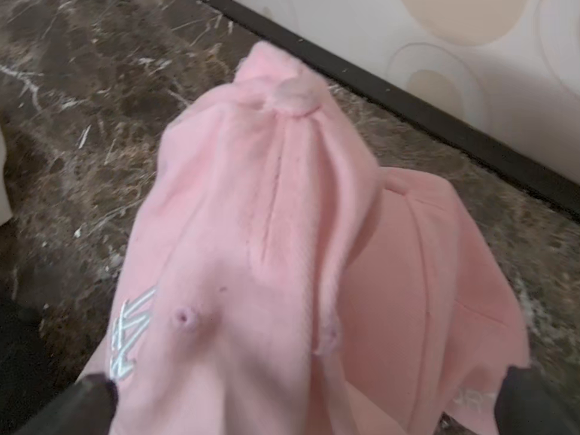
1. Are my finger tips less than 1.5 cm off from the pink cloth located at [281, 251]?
no
